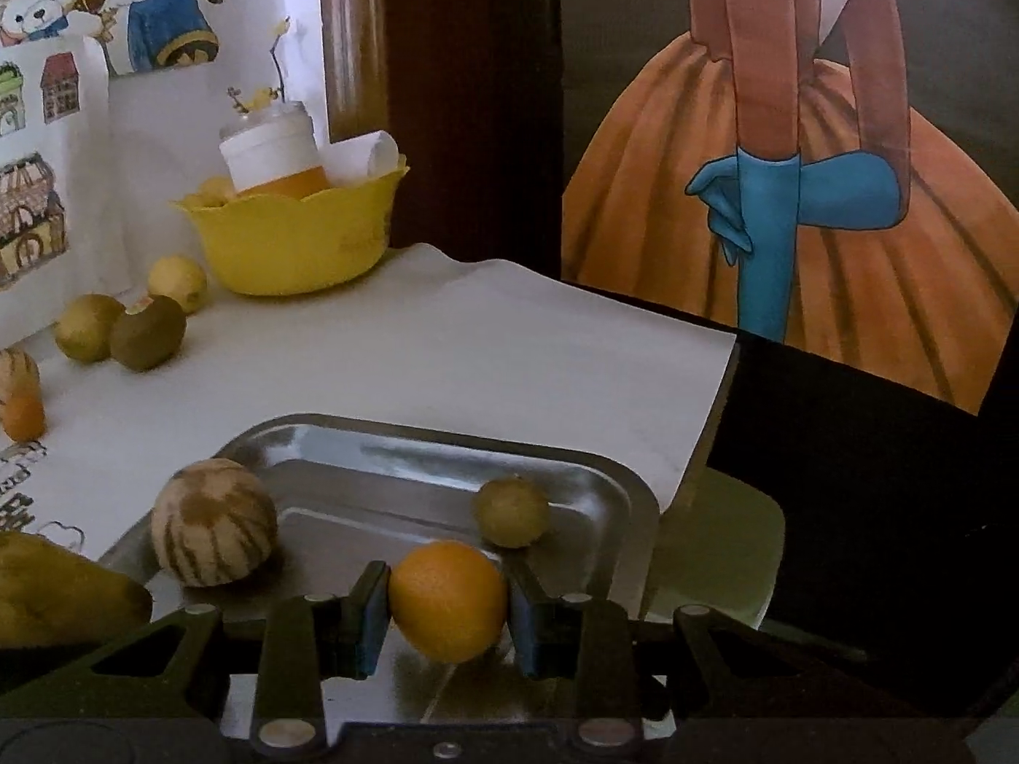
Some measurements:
**Question:** How much jaw opening does the small brownish-green fruit near (512, 513) require in centimeters?
**Answer:** 2.7

**Question:** please estimate depth for the striped melon-like fruit near (213, 520)
[centimeters]
**Answer:** 18.1

**Question:** Estimate, in the real 3D scene, the distance from the small orange near (447, 595) to the yellow bowl near (265, 243). [centimeters]
**Answer:** 35.1

